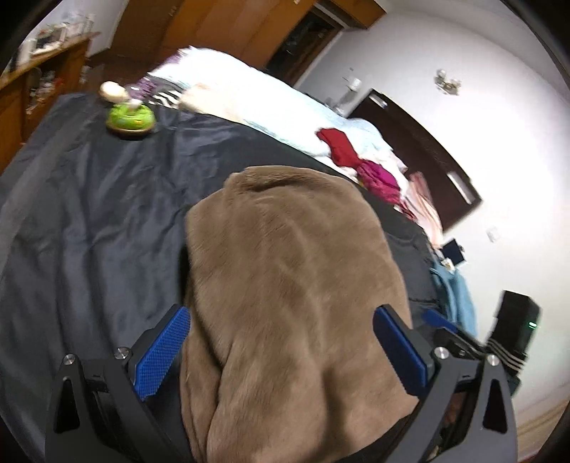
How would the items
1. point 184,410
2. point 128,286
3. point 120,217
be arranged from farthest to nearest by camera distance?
point 120,217, point 128,286, point 184,410

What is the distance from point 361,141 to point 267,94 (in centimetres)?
82.6

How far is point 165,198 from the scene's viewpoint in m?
0.223

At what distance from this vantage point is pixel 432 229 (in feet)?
4.268

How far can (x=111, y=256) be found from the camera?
15.5cm

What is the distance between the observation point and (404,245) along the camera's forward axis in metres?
0.549

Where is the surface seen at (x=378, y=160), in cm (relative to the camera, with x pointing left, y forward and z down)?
(-77.0, 149.2, -63.4)

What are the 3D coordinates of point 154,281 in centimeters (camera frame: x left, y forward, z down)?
(11.3, 17.0, 3.6)

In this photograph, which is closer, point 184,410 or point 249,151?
point 184,410

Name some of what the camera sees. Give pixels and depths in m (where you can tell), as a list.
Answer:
- folded brown fleece garment (292, 285)
- white quilt (271, 103): 1.034 m
- red cloth (338, 146): 1.134 m
- magenta cloth (379, 180): 1.118 m

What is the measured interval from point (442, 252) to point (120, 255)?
175.0cm

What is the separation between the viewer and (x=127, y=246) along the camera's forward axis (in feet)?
0.557

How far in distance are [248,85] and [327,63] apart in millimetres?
2730

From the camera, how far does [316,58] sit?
2781 mm

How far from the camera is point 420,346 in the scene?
0.064m

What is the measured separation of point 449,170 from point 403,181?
1.513 feet

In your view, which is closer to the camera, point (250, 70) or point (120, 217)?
point (120, 217)

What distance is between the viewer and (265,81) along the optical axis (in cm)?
126.9
